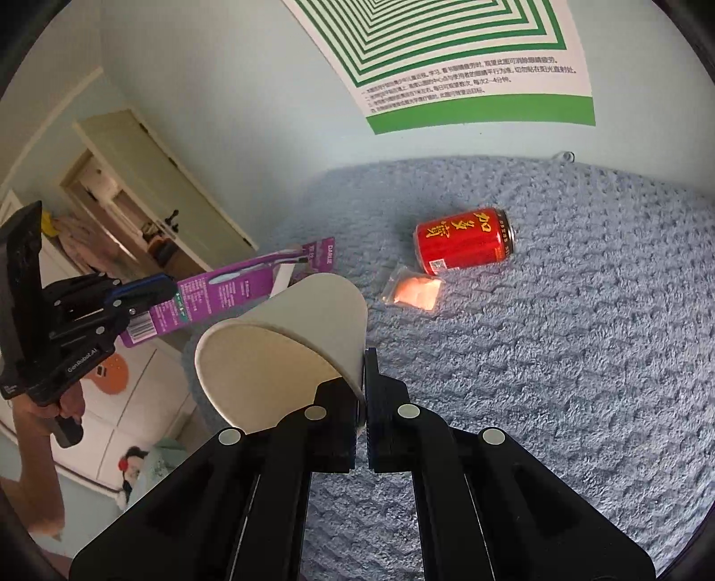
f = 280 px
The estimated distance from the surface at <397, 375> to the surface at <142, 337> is 24.4 centimeters.
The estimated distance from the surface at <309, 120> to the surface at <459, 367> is 73.5 centimeters.
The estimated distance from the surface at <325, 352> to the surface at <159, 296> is 15.7 centimeters.
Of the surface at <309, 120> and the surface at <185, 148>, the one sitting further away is the surface at <185, 148>.
